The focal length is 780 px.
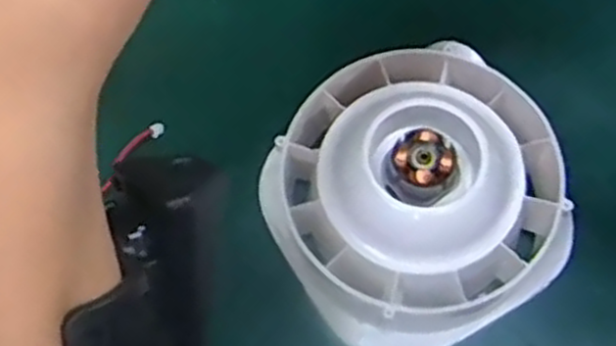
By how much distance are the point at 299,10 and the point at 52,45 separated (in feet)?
1.054

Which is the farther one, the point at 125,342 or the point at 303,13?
the point at 303,13

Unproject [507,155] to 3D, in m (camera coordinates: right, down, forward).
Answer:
(0.092, -0.008, 0.360)

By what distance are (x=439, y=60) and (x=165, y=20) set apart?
0.176 metres

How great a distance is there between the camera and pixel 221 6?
18.51 inches

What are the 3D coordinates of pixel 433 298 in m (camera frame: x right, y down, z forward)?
(0.057, 0.057, 0.355)

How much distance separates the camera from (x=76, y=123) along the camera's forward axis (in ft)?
0.573

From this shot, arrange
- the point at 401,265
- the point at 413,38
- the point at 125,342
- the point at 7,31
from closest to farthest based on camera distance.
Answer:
the point at 7,31, the point at 125,342, the point at 401,265, the point at 413,38

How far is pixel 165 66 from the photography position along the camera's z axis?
473 millimetres

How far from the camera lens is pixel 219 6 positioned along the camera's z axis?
0.470m

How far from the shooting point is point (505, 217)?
1.151ft

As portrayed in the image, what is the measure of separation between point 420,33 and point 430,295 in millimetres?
174

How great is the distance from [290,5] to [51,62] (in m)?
0.320

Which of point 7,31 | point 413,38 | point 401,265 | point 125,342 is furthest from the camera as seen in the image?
point 413,38

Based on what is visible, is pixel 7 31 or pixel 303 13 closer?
pixel 7 31

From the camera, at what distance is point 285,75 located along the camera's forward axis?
479mm

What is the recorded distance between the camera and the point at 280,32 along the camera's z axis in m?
0.475

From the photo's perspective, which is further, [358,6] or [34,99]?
[358,6]

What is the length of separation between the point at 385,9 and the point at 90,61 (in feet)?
1.036

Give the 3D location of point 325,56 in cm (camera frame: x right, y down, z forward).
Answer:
(1.1, -7.1, 47.7)

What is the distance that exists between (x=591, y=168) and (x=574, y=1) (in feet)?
0.310

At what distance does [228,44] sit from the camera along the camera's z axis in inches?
18.73

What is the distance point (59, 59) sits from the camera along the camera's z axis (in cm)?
16.3
